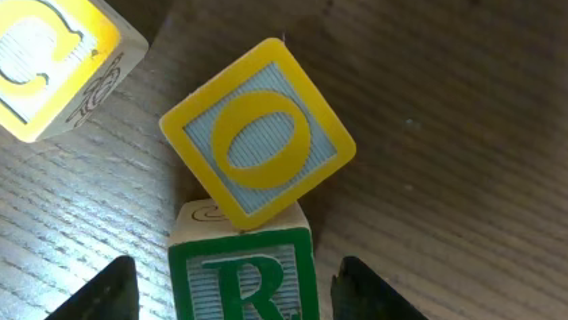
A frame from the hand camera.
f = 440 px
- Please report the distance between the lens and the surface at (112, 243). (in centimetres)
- Approx. 11.8 centimetres.
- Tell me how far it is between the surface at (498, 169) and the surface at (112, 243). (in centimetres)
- Approx. 10.8 centimetres.
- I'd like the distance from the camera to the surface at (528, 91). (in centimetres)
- Approx. 12.5 centimetres.
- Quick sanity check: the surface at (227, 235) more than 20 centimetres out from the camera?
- No.
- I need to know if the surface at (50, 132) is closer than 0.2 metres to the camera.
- Yes.
